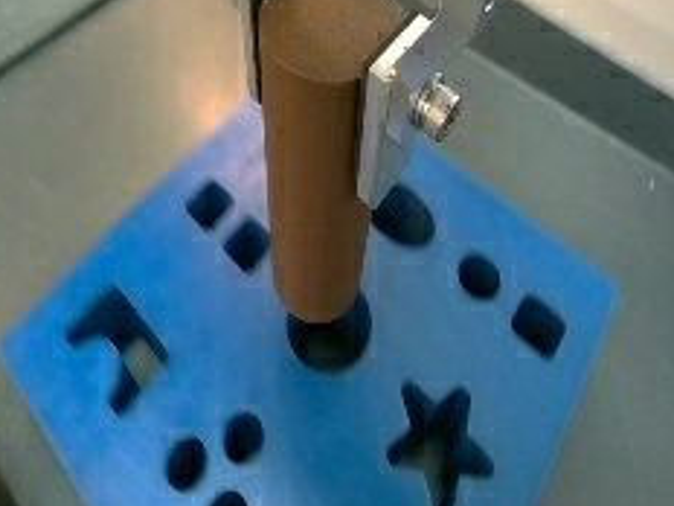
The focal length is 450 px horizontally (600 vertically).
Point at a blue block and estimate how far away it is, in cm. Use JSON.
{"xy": [164, 373], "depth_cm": 22.1}
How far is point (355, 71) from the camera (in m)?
0.12
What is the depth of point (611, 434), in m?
0.25
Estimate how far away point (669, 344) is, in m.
0.27
